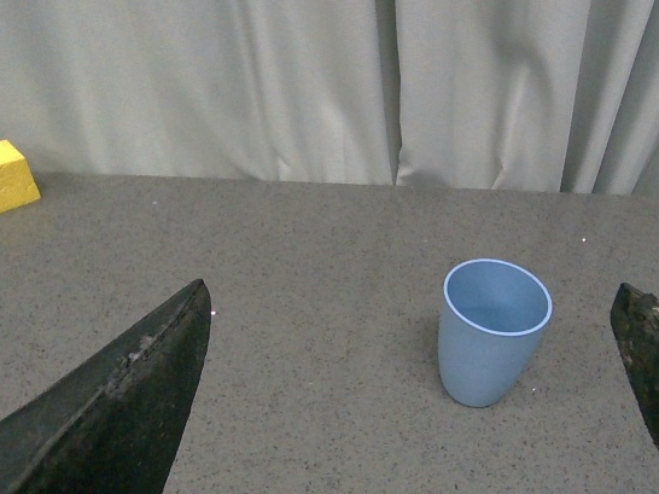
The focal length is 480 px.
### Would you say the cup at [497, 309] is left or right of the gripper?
right

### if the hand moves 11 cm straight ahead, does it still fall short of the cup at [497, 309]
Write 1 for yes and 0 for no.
1

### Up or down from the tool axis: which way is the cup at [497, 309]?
down

